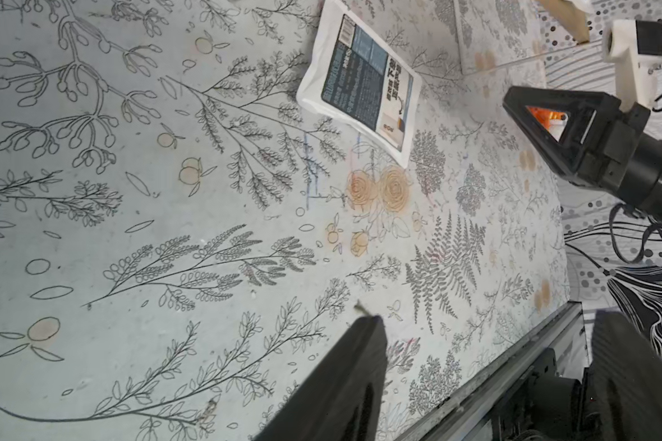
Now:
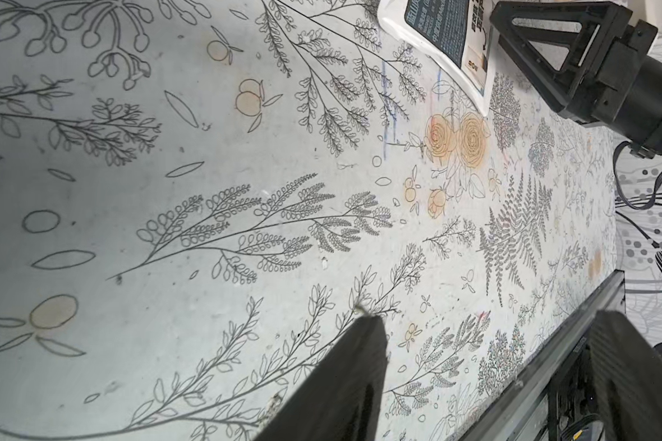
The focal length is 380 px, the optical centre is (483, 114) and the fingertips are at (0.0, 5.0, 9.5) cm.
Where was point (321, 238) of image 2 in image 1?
[250, 275]
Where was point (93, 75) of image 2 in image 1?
[76, 166]
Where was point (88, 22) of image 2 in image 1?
[74, 131]
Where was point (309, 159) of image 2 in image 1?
[240, 213]
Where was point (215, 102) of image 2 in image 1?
[163, 176]
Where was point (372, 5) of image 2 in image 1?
[294, 91]
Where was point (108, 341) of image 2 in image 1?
[80, 351]
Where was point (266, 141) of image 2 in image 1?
[203, 202]
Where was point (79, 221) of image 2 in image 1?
[63, 265]
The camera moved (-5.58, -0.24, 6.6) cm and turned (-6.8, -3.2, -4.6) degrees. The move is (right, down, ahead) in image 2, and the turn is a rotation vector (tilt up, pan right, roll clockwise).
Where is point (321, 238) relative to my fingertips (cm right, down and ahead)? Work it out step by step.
Match in image 1: (250, 275)
Lens distortion: small
Corrected for the turn = (250, 275) rotated by (6.8, 3.2, 4.6) degrees = (277, 203)
Disparity in x = 277 - 321 = -44 px
Pixels from centre = 277 - 483 = -206 px
Depth = (focal length * move right - pixels from centre * move ahead) / disparity = (380 * (-5.58) - (-206) * 6.6) / (-44) = (-2120.4 - (-1359.6)) / (-44) = -760.8 / (-44) = 17.3 cm
Right of the camera ~ -7.4 cm
Down from the camera ~ 5.3 cm
Offset = (right, down, depth) - fingertips = (-7.4, 5.3, 17.3) - (0.0, 5.0, 9.5) = (-7.4, 0.3, 7.8) cm
Between the fingers? no
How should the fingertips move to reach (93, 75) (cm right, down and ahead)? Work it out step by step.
Match in image 1: (76, 166)
Lens distortion: small
Corrected for the turn = (76, 166) rotated by (6.8, 3.2, 4.6) degrees = (120, 89)
Disparity in x = 120 - 93 = 27 px
Pixels from centre = 120 - 483 = -363 px
Depth = (focal length * move right - pixels from centre * move ahead) / disparity = (380 * (-5.58) - (-363) * 6.6) / 27 = (-2120.4 - (-2395.8)) / 27 = 275.4 / 27 = 10.2 cm
Right of the camera = (x - centre x) * depth / focal length = (93 - 483) * 10.2 / 380 = -10.5 cm
Down from the camera = (y - centre y) * depth / focal length = (75 - 114) * 10.2 / 380 = -1.0 cm
Offset = (right, down, depth) - fingertips = (-10.5, -1.0, 10.2) - (0.0, 5.0, 9.5) = (-10.5, -6.0, 0.7) cm
Between the fingers? no
